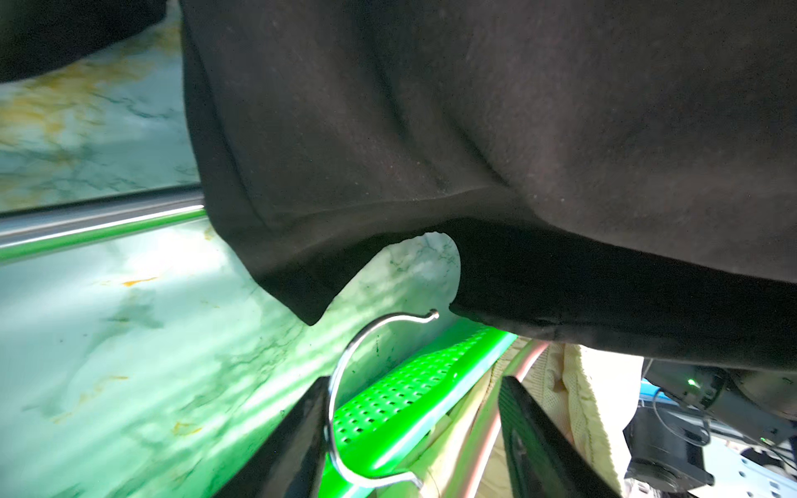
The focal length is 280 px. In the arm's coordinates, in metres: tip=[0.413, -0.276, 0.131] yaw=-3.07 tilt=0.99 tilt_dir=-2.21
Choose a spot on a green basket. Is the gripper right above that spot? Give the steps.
Green basket: pixel (383, 422)
Where the gripper would land: (282, 350)
Gap right in the picture ≈ 0.012 m
Gap up in the picture ≈ -0.019 m
Picture right, in the arm's axes = (cos(yaw), sin(yaw)) = (cos(-3.07), sin(-3.07)) = (-0.997, -0.072)
Picture up, in the arm's axes = (-sin(yaw), cos(yaw)) = (0.072, -0.997)
Move = gap right × picture right + gap up × picture up = 0.012 × (-0.997, -0.072) + (-0.019) × (0.072, -0.997) = (-0.013, 0.018) m
New position = tip + move = (0.413, -0.276) + (-0.013, 0.018) = (0.400, -0.258) m
Distance to move = √((-0.013)² + 0.018²) = 0.022 m
Lined up (within 0.02 m)? 0.022 ≥ 0.02, so no
